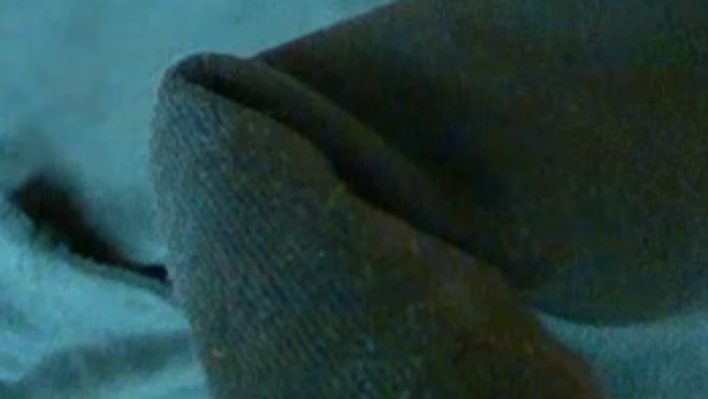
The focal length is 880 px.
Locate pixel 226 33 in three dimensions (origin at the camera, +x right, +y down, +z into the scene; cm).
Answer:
(-3.1, -4.0, 21.1)

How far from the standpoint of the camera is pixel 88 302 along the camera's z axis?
262mm

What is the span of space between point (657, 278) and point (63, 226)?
7.16 inches

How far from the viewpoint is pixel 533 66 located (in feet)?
0.424

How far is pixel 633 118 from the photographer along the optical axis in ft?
0.425

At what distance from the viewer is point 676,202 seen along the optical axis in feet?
0.424

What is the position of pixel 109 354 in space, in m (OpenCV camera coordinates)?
(-0.075, 0.048, 0.275)

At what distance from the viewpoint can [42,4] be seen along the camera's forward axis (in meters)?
0.228

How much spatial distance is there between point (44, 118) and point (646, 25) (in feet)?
0.567

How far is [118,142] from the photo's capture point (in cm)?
23.8

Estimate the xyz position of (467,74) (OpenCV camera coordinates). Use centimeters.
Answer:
(1.7, -1.8, 12.8)

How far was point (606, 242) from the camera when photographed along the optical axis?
0.127 meters

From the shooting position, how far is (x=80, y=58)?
23.2cm

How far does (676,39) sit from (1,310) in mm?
226

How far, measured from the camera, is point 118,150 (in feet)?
0.785

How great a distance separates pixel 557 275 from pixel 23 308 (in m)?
0.201
